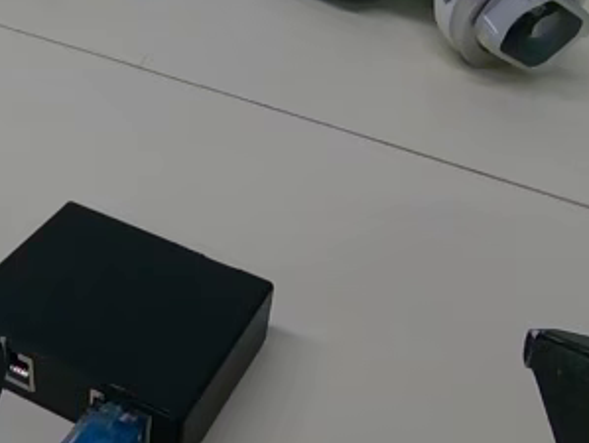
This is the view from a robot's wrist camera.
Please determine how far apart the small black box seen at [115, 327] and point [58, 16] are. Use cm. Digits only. 19.3
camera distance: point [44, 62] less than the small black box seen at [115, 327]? Nope
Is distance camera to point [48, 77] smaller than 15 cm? Nope
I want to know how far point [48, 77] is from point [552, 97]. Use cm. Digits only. 19.9
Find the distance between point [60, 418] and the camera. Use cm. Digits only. 15.8
